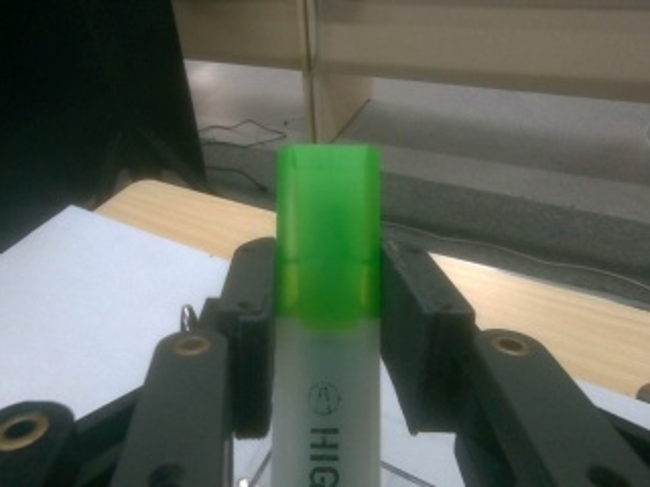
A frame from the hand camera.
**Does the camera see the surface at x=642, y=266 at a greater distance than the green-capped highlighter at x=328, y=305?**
yes

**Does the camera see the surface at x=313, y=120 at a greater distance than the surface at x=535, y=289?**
yes

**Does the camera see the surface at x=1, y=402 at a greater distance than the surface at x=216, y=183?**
no

